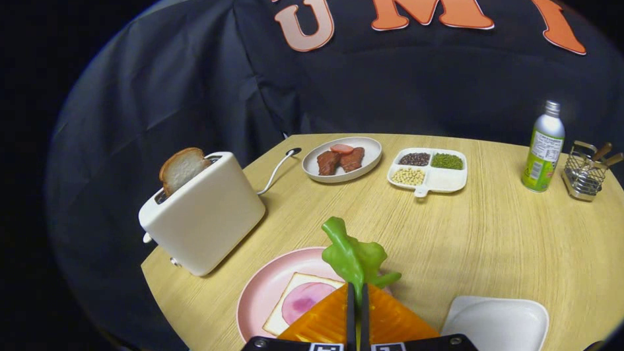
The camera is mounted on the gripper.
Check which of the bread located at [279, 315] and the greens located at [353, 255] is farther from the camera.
The bread.

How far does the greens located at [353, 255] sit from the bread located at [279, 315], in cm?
15.7cm.

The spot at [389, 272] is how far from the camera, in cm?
24.6cm.

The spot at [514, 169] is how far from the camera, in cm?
30.6cm.

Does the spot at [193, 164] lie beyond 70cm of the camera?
No.

